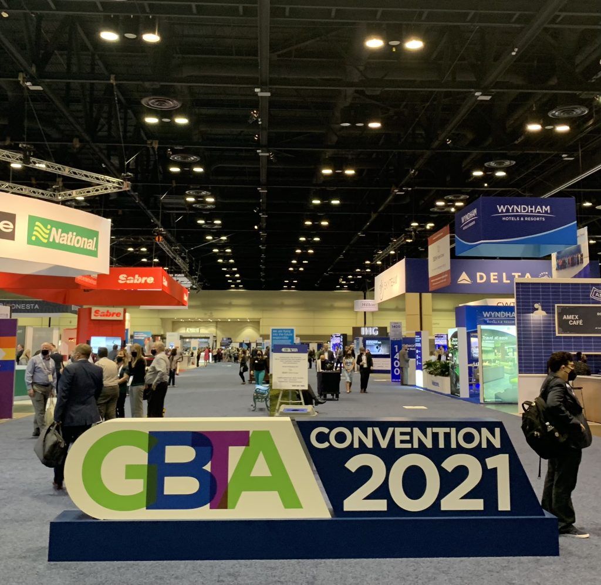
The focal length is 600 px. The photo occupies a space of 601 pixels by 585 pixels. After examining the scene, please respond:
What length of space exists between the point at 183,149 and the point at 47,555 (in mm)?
12428

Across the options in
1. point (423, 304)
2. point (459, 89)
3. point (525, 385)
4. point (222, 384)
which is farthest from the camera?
point (423, 304)

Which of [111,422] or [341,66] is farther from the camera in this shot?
[341,66]

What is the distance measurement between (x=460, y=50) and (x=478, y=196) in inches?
408

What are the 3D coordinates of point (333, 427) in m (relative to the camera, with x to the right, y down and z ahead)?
(0.22, 0.88, 3.90)

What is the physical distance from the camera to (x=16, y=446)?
843 centimetres

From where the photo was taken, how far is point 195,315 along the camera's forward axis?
47344 millimetres

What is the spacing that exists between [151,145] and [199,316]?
115ft

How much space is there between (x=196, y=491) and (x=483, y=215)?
26.6ft

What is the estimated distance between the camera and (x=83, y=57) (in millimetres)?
11039

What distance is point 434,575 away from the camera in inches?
141

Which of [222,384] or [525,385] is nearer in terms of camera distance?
[525,385]

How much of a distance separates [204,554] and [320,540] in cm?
73

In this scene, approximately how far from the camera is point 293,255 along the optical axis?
31.4 m

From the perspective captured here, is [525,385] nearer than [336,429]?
No

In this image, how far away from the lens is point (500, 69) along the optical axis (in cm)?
877

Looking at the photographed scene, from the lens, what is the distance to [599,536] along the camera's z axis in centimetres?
438

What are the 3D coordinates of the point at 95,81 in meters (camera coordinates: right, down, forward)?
(-3.20, -3.31, 9.41)

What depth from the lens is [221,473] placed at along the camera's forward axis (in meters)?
3.82

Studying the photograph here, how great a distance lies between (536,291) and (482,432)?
370 inches

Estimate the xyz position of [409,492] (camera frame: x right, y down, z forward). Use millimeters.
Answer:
(701, 1290, 3867)

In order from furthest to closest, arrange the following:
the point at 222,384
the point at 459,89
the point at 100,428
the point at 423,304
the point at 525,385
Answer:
1. the point at 423,304
2. the point at 222,384
3. the point at 525,385
4. the point at 459,89
5. the point at 100,428

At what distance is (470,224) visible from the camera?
10969 millimetres
